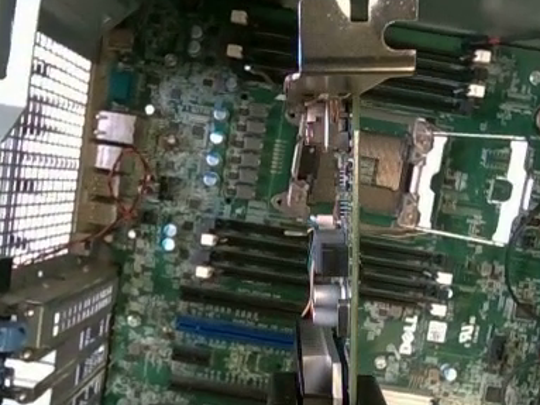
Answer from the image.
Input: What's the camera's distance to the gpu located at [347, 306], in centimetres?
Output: Around 14.4 cm.
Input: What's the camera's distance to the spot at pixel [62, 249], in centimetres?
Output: Around 31.3 cm.
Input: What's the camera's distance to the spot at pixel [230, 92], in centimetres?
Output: Around 35.6 cm.
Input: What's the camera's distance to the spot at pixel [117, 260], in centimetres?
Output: Around 36.3 cm.
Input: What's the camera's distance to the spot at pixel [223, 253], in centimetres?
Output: Around 35.3 cm.
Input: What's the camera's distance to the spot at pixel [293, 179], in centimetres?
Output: Around 35.1 cm.
